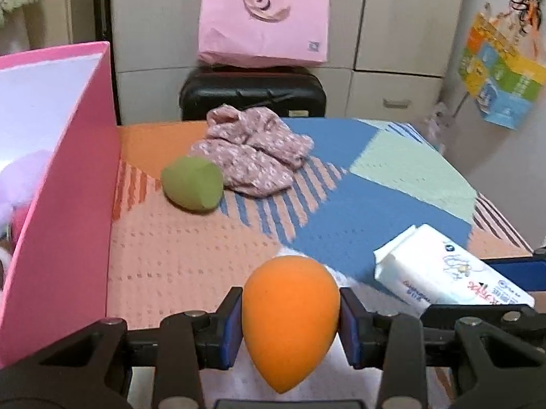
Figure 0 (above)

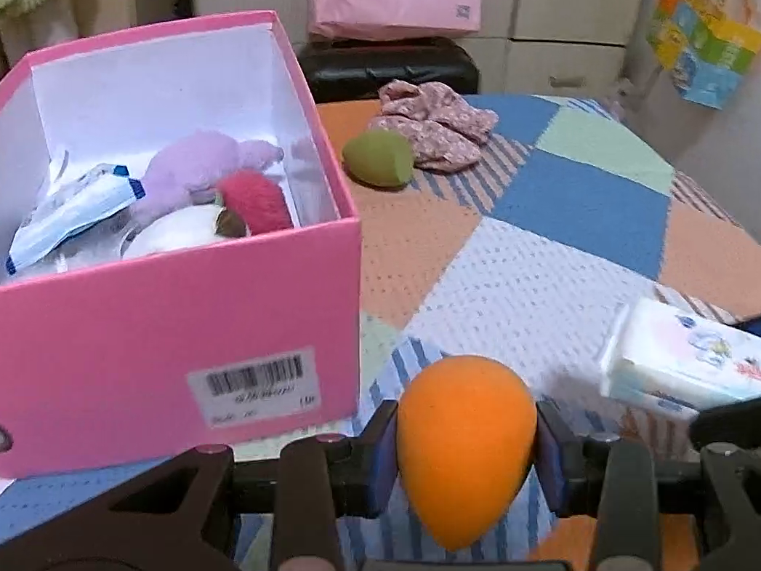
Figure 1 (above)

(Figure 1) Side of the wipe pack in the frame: left.
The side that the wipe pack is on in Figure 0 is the right.
